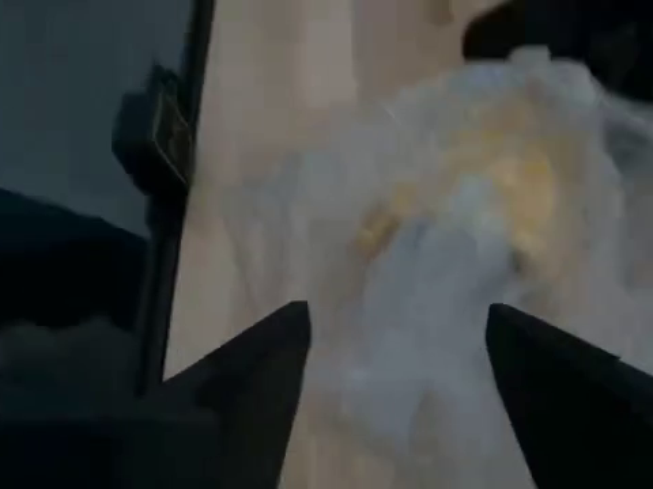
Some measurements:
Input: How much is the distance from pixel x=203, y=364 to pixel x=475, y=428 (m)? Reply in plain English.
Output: Looks like 0.181 m.
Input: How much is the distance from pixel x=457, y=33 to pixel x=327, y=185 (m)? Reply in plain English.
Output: Looks like 0.219 m.
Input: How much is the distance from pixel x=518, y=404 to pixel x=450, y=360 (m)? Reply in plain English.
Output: Looks like 0.147 m.
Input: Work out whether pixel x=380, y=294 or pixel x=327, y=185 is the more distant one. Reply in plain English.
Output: Pixel x=327, y=185, by depth.
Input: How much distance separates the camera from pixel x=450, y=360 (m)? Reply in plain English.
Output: Its depth is about 0.228 m.
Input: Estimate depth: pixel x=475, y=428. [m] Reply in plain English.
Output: Pixel x=475, y=428 sits about 0.211 m away.
